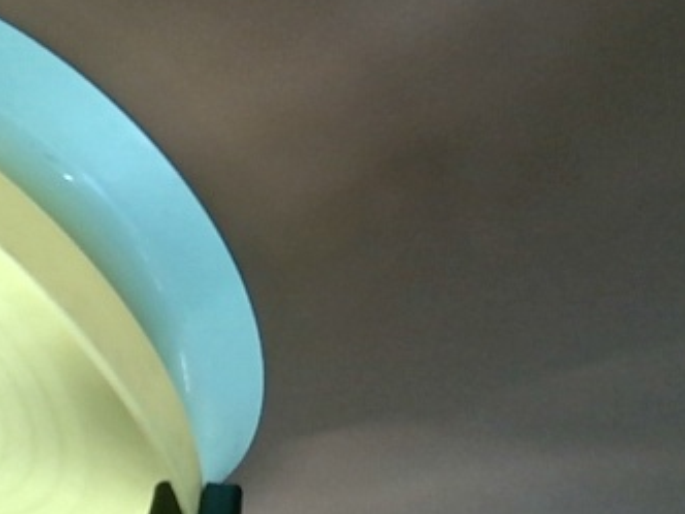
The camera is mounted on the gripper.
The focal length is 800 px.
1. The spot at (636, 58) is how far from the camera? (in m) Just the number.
0.13
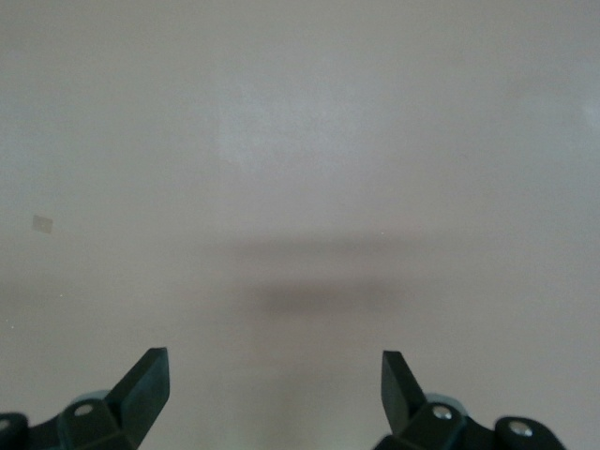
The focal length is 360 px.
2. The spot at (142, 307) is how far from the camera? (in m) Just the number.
0.58
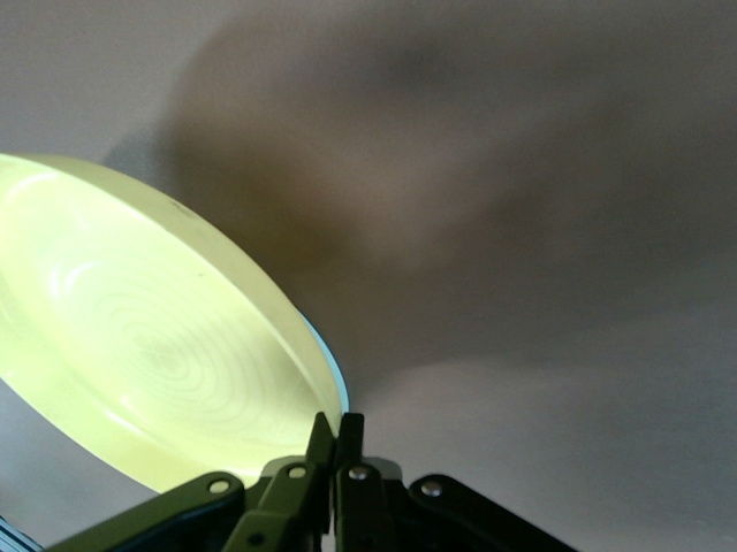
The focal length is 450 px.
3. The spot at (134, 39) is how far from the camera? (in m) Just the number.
0.17
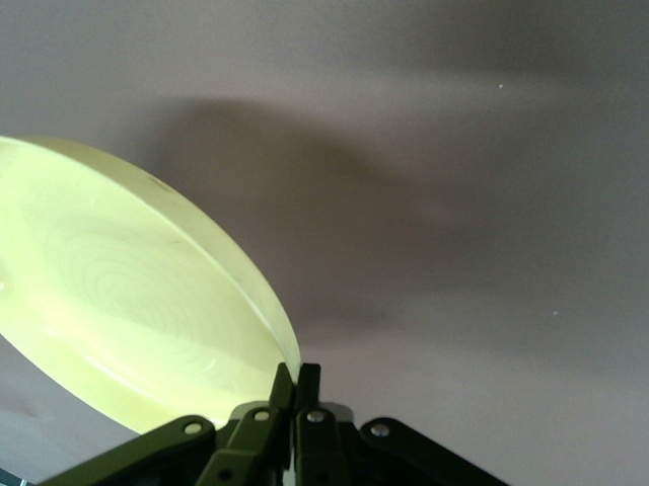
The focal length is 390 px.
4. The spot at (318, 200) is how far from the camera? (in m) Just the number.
0.23
